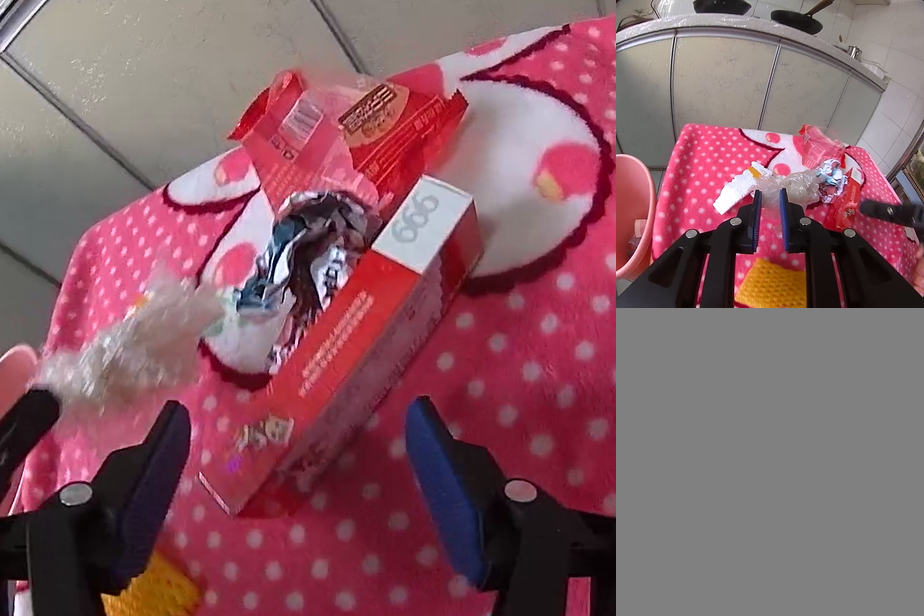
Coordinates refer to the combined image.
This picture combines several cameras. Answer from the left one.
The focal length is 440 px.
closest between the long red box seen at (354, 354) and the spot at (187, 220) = the long red box seen at (354, 354)
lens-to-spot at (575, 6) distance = 44.2 cm
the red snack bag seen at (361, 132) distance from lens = 16.9 cm
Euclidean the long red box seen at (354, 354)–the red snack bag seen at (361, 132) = 9.1 cm
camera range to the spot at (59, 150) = 61.8 cm
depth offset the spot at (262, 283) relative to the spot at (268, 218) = -8.2 cm
